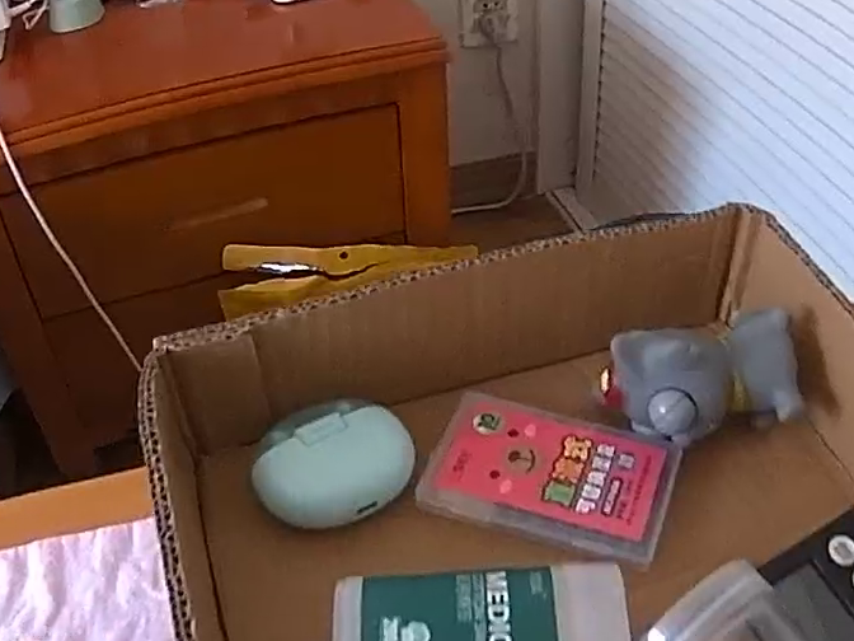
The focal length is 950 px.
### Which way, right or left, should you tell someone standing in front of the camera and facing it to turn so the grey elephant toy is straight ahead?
Left

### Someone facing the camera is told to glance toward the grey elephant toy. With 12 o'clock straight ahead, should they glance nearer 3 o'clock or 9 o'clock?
9 o'clock

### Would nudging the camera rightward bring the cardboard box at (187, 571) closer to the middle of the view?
No

